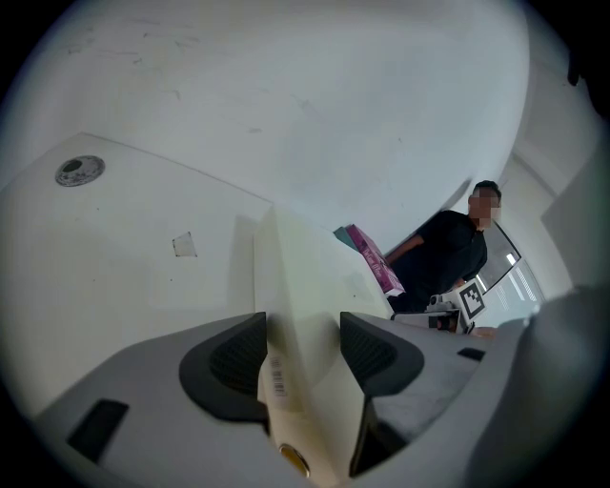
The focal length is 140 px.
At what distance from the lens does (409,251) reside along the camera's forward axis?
766 mm

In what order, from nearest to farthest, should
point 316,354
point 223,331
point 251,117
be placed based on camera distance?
1. point 223,331
2. point 316,354
3. point 251,117

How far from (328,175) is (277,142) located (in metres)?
0.129

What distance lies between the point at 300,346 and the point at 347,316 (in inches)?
1.40

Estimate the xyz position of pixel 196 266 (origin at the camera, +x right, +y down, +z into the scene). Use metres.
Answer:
(-0.108, 0.023, 0.123)

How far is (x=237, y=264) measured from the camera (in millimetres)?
161

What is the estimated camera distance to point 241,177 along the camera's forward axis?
0.236m

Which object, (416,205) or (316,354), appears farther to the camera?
(416,205)

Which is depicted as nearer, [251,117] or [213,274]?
[213,274]

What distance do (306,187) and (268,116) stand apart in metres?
0.157

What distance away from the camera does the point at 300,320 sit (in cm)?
9.2

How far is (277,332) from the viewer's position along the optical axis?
9.3 cm

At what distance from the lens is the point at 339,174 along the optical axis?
0.988 ft

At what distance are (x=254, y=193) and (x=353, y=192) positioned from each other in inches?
9.58

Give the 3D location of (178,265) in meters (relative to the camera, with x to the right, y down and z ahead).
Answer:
(-0.119, 0.021, 0.109)

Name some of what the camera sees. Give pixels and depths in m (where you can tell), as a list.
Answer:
- small round disc [80,170]
- folder [294,285]: 0.105 m

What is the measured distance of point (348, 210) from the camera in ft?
1.323

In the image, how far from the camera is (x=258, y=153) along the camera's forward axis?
21.4cm
